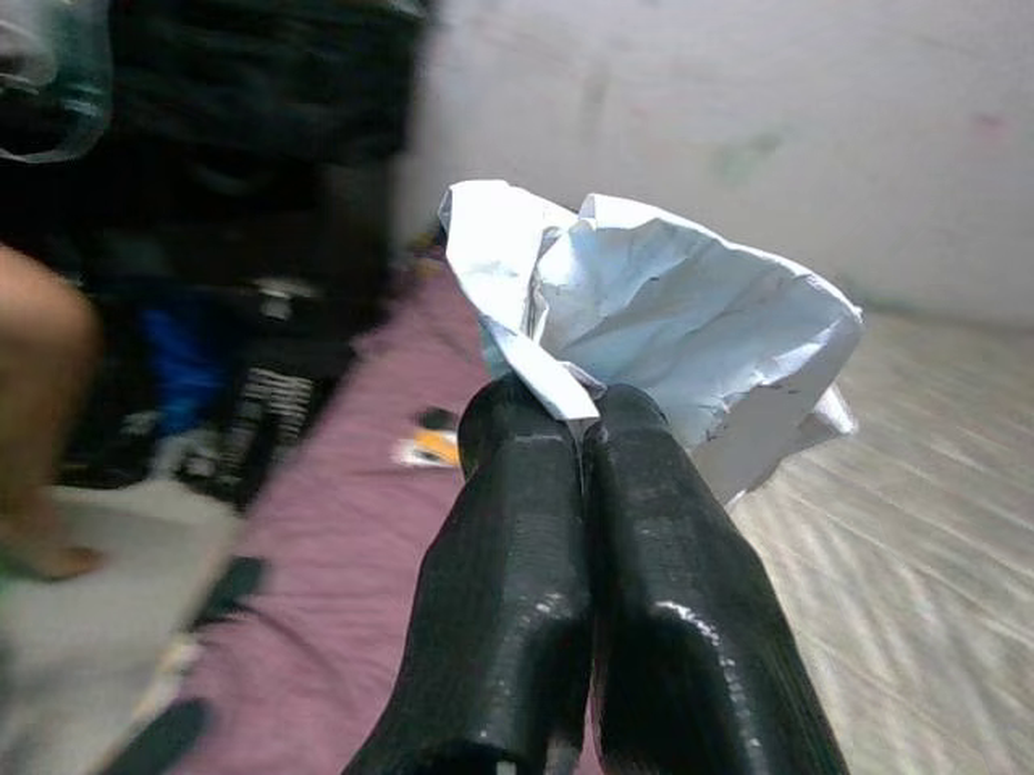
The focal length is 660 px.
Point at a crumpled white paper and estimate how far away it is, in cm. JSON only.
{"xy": [677, 333], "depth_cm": 11.2}
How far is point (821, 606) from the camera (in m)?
0.625
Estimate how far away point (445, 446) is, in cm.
76.9
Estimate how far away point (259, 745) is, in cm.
42.8
